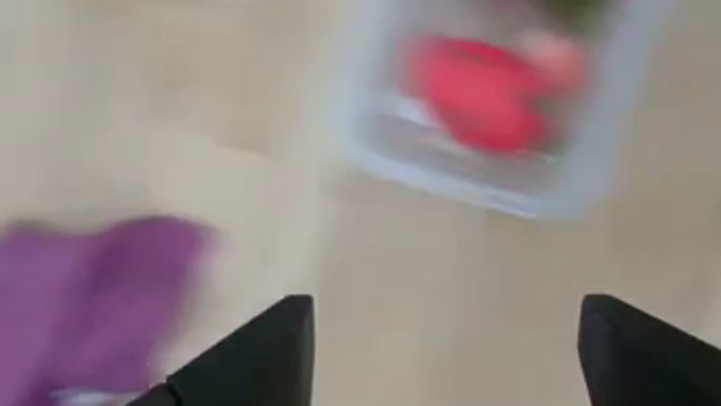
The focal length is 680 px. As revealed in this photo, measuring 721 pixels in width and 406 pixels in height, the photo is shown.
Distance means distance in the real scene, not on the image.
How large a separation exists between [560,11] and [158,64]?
0.218m

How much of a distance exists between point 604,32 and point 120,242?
274 mm

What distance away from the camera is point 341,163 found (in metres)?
0.365

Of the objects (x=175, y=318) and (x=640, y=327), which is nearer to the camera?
(x=640, y=327)

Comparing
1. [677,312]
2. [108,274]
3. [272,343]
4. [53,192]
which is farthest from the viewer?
[53,192]

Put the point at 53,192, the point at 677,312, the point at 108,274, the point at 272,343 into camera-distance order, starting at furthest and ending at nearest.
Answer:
the point at 53,192 > the point at 108,274 > the point at 677,312 > the point at 272,343

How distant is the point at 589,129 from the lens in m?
0.340

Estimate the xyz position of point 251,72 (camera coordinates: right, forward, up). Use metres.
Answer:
(-0.059, 0.375, 0.071)

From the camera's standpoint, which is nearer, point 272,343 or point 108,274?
point 272,343

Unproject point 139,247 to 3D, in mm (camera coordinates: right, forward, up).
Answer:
(-118, 371, -24)

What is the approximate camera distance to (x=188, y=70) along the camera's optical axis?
0.382 meters

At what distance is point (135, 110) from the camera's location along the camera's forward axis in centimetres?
38.8

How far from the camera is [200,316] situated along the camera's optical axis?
0.379 metres

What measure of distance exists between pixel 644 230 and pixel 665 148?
0.138 ft

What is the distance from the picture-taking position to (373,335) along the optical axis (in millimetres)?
360

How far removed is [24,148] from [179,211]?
10.3 cm

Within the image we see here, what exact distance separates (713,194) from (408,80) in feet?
0.535

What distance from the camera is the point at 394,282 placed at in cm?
35.8

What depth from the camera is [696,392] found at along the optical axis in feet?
0.233

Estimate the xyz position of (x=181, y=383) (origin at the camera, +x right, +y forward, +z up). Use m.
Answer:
(-0.019, 0.075, -0.020)

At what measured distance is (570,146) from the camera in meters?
0.341

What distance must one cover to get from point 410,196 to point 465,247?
3.9 cm

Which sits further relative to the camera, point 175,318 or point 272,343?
point 175,318
